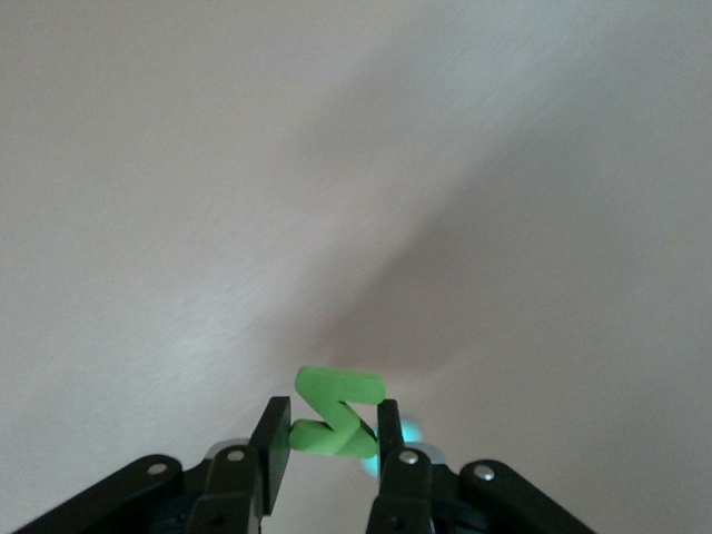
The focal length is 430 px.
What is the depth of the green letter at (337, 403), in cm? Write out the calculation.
True span ≈ 3.1 cm
Edges: (332, 455), (342, 369)
Span in pixels = √((342 - 332)² + (455 - 369)²) = 87 px
Distance from the camera = focal length × true span / span in pixels = 430 × 3.1 / 87 = 15.3 cm
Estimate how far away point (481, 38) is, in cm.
18.0
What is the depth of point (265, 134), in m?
0.183
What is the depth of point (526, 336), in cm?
19.2
